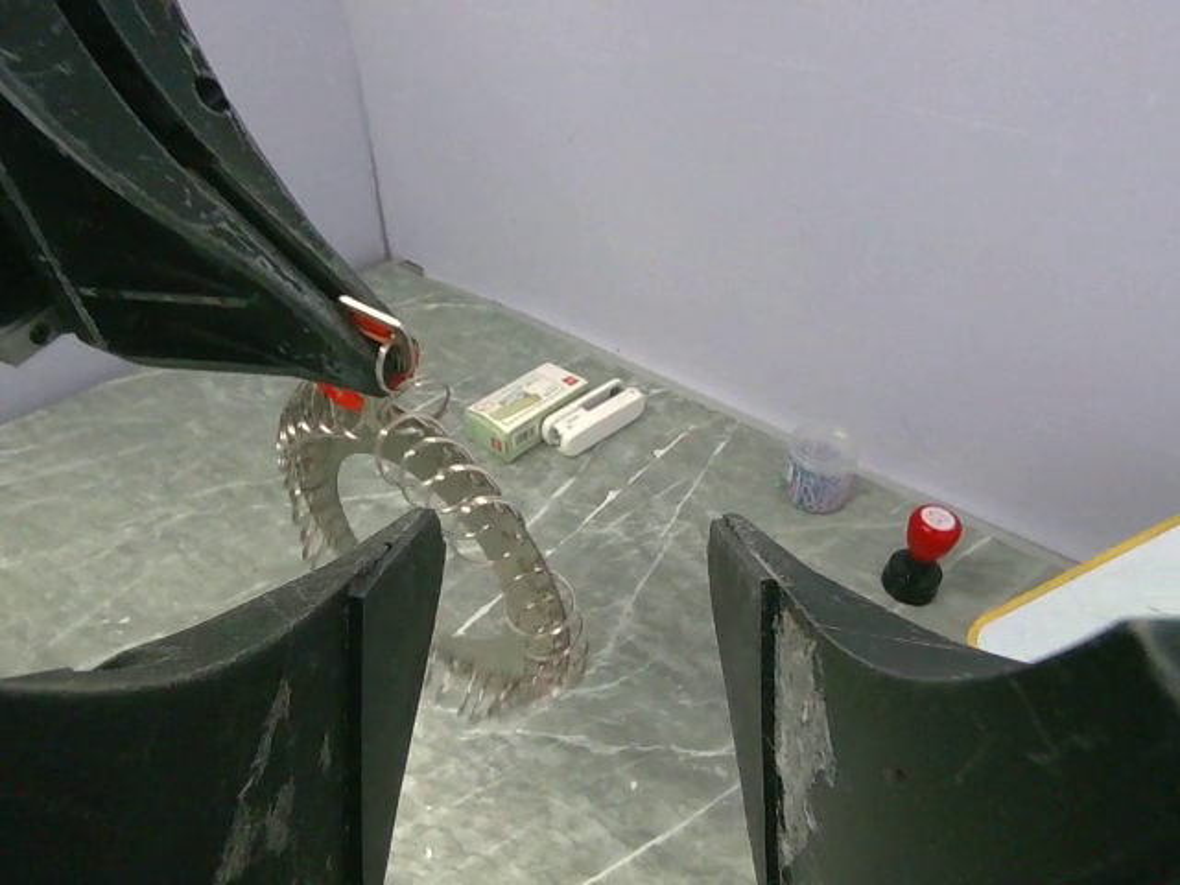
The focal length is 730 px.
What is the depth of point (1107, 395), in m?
0.527
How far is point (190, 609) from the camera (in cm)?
52.4
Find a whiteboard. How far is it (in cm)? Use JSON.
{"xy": [1132, 581], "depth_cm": 45.8}
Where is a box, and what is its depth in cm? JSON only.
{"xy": [502, 423], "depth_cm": 64.5}
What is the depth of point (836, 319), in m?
0.635
